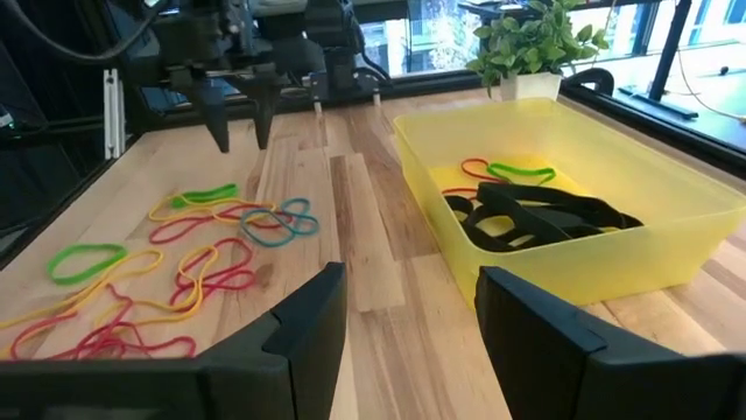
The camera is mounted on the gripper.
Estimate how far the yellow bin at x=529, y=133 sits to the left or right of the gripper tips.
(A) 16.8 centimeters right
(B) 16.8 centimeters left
(A) 16.8 centimeters right

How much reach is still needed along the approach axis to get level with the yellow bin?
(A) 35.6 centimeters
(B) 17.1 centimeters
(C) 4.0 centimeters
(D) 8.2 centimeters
(A) 35.6 centimeters

